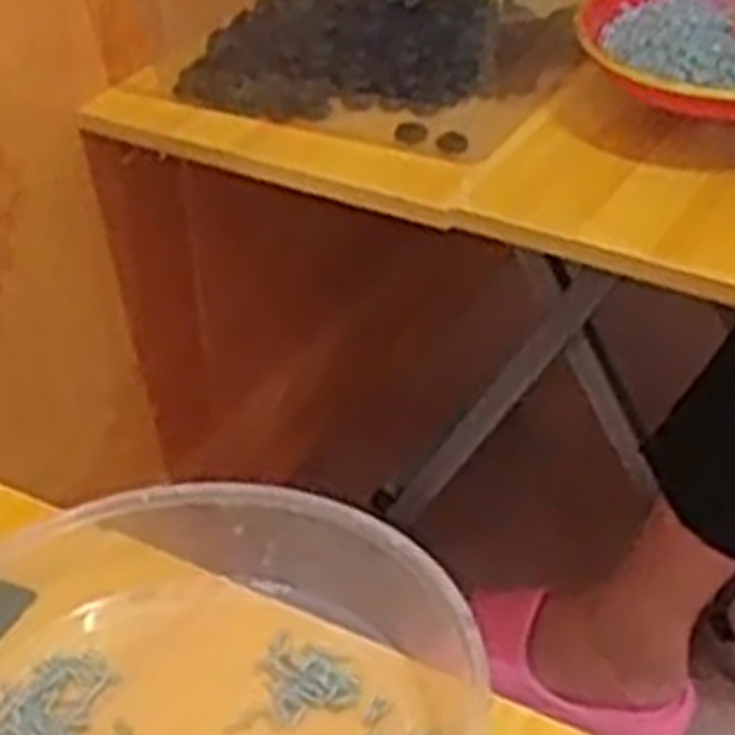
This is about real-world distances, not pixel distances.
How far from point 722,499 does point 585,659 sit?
0.171 metres

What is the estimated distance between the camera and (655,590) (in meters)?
1.163

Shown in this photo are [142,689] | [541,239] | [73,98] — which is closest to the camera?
[142,689]

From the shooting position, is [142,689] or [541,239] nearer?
[142,689]

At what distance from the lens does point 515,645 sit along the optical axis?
1238mm

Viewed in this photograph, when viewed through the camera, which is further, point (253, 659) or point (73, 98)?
point (73, 98)

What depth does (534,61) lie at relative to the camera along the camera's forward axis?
3.490 ft

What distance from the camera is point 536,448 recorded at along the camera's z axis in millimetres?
1286

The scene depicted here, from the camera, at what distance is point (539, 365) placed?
1267 millimetres

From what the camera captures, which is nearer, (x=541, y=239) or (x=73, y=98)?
(x=541, y=239)

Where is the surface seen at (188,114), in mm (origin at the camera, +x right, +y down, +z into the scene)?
(-124, -175, 1041)

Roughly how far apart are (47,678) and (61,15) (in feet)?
1.828

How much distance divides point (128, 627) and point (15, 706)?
0.056 meters

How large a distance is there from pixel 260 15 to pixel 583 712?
0.597 m

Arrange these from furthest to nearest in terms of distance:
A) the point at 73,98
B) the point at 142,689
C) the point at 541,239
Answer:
1. the point at 73,98
2. the point at 541,239
3. the point at 142,689

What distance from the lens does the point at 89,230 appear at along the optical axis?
3.707 ft

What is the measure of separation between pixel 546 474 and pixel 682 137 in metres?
0.360

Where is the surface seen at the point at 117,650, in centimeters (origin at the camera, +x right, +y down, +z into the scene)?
(-10.4, 11.7, 63.4)

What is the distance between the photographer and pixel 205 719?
0.608 metres

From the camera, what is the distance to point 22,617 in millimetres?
658

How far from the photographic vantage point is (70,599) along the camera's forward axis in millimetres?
665

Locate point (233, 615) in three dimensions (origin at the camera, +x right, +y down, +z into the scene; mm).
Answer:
(-57, 106, 652)

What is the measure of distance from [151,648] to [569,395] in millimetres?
687
